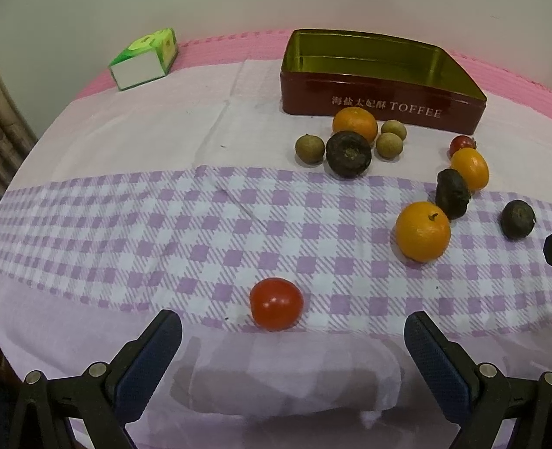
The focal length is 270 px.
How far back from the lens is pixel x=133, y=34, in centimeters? 44.7 centimeters
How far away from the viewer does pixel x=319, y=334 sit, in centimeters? 15.4 centimeters
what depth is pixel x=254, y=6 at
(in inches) 16.0 inches
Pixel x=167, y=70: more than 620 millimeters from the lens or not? no
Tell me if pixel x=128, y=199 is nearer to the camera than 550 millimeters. yes
